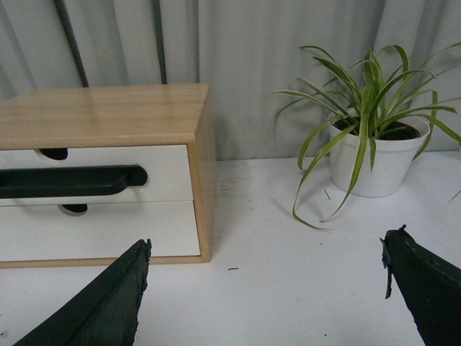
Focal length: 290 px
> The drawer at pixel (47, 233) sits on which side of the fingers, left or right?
left
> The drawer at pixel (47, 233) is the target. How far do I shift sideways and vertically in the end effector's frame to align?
left by 26.8 cm and down by 20.1 cm
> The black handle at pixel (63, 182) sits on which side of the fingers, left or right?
left
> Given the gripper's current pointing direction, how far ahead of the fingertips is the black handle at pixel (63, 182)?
20.9 cm
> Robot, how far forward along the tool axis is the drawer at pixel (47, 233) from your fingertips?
23.0 cm
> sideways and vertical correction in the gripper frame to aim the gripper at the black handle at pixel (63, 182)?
left by 20.5 cm and down by 10.3 cm
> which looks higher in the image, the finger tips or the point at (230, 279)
the finger tips
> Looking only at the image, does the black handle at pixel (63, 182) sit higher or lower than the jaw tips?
higher
